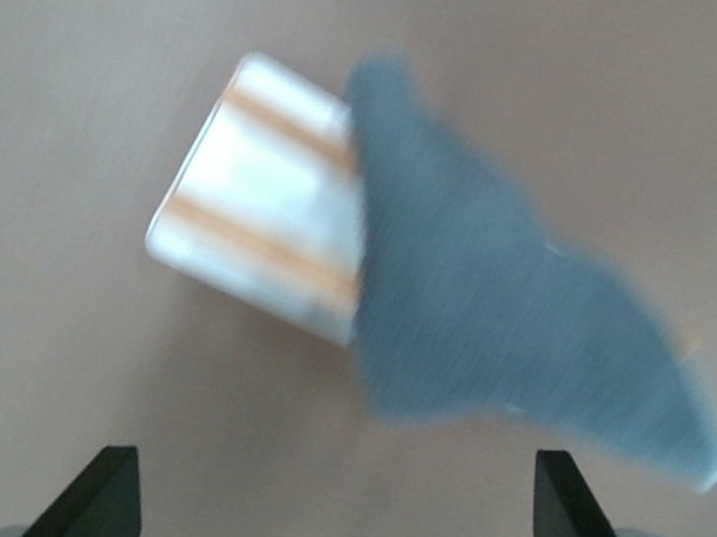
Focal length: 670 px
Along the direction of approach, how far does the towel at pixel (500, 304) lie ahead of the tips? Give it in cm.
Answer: 13.3 cm
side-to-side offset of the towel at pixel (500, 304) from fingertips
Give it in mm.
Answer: 62 mm to the right
